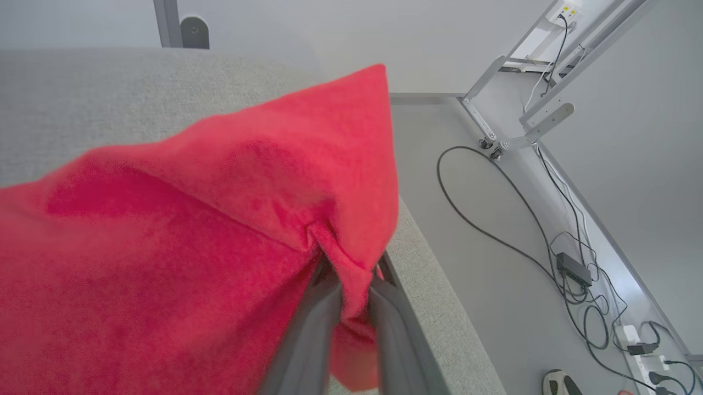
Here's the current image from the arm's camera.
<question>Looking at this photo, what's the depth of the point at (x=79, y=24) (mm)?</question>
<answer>approximately 330 mm</answer>
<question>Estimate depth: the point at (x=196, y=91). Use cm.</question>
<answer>approximately 26.0 cm</answer>
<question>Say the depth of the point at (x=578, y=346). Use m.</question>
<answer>approximately 0.515 m</answer>
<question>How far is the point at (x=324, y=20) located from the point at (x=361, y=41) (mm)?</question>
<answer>approximately 102 mm</answer>
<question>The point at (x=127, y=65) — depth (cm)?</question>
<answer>approximately 25.3 cm</answer>
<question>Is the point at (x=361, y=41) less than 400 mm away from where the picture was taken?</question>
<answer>no</answer>
